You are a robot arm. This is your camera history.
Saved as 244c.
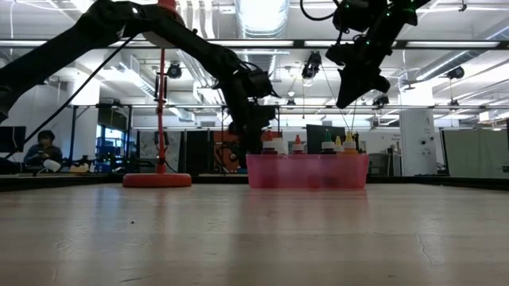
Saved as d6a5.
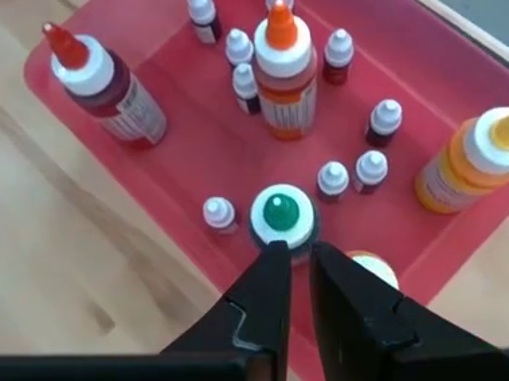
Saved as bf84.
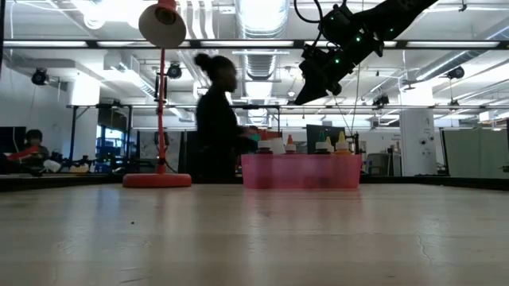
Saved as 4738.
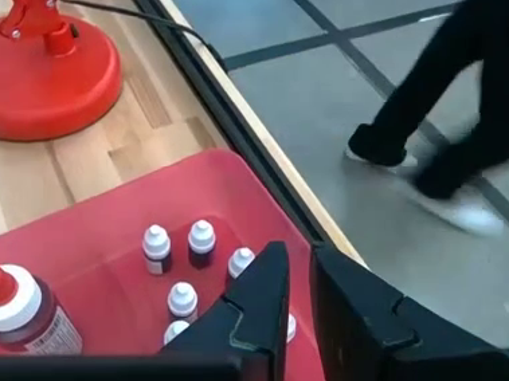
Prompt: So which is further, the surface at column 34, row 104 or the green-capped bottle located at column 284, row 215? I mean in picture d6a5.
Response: The surface at column 34, row 104

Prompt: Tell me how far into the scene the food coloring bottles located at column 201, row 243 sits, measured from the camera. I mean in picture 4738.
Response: Roughly 29.3 centimeters

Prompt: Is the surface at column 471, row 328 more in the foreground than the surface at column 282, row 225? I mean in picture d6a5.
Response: No

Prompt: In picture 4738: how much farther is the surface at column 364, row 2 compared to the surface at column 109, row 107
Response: Roughly 183.2 centimeters

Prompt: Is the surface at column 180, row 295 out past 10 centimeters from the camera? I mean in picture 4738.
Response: Yes

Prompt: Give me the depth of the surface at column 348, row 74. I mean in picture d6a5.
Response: Roughly 30.2 centimeters

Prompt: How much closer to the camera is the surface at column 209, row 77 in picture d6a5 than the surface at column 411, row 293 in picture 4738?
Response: 96.9 centimeters

